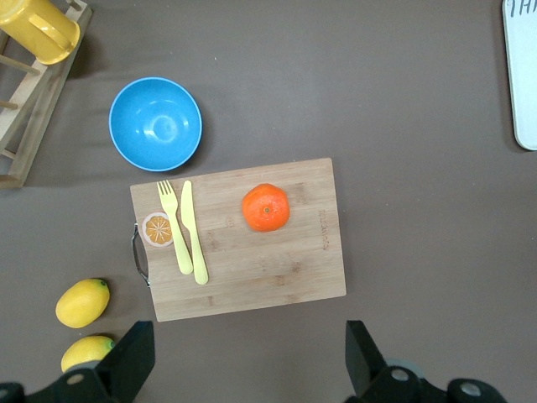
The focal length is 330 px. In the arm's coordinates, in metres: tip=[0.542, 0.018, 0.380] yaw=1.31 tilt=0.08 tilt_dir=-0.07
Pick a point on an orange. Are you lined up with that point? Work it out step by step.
Orange: at (265, 205)
Spot straight below the gripper: (260, 212)
Gap right in the image ≈ 0.008 m
Gap up in the image ≈ 0.009 m
Image right, in the arm's axes = (cos(yaw), sin(yaw)) = (cos(1.31), sin(1.31)) = (0.258, 0.966)
Image up, in the arm's axes = (-sin(yaw), cos(yaw)) = (-0.966, 0.258)
Move = gap right × image right + gap up × image up = 0.008 × (0.258, 0.966) + 0.009 × (-0.966, 0.258) = (-0.007, 0.010) m
Target = tip + move = (0.542, 0.018) + (-0.007, 0.010) = (0.535, 0.028) m
Distance to move = √((-0.007)² + 0.010²) = 0.012 m
Lined up (within 0.02 m)? 0.012 < 0.02, so yes
